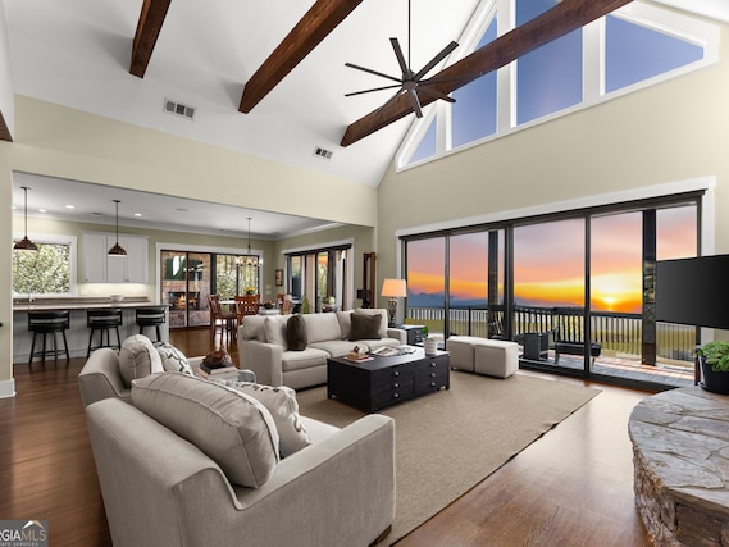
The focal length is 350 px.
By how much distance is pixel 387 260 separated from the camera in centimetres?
771

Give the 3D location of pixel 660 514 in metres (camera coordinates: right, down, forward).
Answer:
(1.40, 1.14, 1.63)

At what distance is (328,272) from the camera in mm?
9611

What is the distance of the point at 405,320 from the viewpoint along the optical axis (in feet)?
24.2

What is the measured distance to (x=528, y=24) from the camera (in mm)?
4236

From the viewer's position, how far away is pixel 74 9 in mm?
3817

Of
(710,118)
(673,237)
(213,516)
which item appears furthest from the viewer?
(673,237)

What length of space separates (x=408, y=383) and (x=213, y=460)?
279cm

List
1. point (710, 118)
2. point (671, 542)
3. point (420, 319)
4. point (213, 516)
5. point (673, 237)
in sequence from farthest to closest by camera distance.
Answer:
point (420, 319)
point (673, 237)
point (710, 118)
point (671, 542)
point (213, 516)

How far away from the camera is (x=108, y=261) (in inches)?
347

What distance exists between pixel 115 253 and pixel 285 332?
17.8 feet

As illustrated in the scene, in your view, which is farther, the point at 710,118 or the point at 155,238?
the point at 155,238

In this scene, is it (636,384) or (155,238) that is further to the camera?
(155,238)

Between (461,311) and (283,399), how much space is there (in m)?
5.50

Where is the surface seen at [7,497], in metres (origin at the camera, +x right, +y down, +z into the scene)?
(-2.11, 1.33, 2.18)

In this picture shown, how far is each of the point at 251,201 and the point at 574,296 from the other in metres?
5.45

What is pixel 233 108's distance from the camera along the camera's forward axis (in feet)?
17.6

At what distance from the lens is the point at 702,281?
2513mm

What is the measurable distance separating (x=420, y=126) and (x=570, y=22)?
11.0 feet

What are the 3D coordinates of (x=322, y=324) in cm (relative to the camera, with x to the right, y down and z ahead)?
(-60, 74, 512)

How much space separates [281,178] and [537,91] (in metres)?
4.45

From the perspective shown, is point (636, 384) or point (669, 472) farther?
point (636, 384)

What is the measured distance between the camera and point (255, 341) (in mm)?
4572
